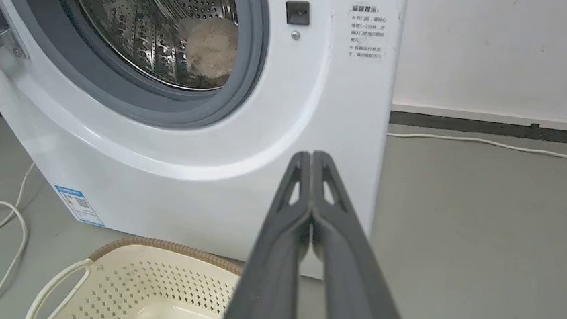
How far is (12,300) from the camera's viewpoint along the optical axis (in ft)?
2.115

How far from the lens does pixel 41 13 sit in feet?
1.389

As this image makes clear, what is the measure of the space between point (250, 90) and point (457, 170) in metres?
0.631

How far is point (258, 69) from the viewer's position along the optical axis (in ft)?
1.206

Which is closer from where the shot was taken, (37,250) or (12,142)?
(37,250)

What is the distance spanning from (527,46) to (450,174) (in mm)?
347

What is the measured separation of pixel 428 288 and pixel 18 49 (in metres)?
0.751

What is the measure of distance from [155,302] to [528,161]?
2.957 feet

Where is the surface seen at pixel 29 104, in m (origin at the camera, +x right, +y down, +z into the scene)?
(-0.384, -0.084, 0.506)

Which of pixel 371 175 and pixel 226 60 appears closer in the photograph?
pixel 371 175

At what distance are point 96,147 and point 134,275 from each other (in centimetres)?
21.9

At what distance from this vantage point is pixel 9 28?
440mm

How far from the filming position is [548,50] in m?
0.693

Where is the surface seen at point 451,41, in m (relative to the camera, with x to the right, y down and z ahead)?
(0.408, -0.286, 0.758)

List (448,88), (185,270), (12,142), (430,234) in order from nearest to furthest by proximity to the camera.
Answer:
(185,270), (430,234), (448,88), (12,142)

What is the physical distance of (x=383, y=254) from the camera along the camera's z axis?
0.650 m

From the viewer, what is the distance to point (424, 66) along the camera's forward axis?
0.820 metres

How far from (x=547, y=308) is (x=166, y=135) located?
0.691 meters

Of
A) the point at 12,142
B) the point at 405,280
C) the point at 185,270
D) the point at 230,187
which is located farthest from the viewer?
the point at 12,142

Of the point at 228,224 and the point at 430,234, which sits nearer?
the point at 228,224

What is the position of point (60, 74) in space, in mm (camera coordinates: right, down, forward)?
(-318, -121, 474)

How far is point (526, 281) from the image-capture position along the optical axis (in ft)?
1.891

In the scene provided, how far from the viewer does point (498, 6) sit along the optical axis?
67.5 centimetres
